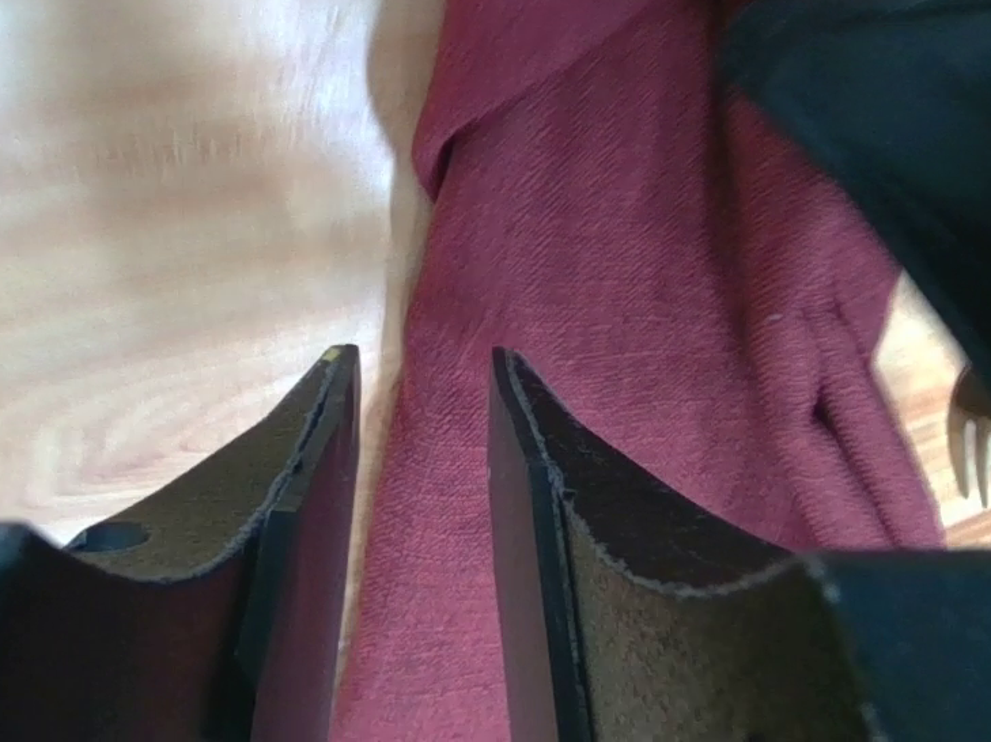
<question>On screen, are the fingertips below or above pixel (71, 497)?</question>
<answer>Above</answer>
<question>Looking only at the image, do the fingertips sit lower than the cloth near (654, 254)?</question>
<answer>Yes</answer>
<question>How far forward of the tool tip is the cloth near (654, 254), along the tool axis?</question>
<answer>0.036 metres</answer>
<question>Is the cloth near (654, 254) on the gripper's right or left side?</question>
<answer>Right</answer>
